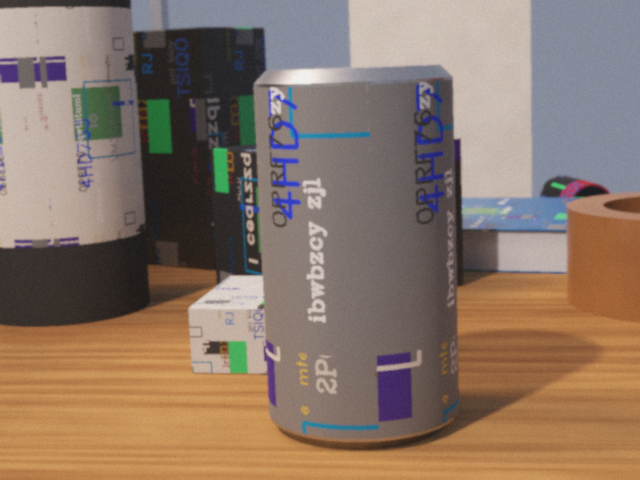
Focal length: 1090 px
**Can you tell how far the can located at column 358, row 253 is from the camera?
A) 580 millimeters B) 339 millimeters**
B

**What's the camera's distance to the surface at column 442, row 134?
A) 348 millimeters B) 167 millimeters C) 725 millimeters**
A

**Report the depth value at the surface at column 149, row 37.
A) 2263 millimeters B) 4150 millimeters C) 1234 millimeters D) 673 millimeters**
D

**Could you check if the surface at column 417, row 149 is closer to the camera than 430 millimeters?
A) Yes B) No**
A

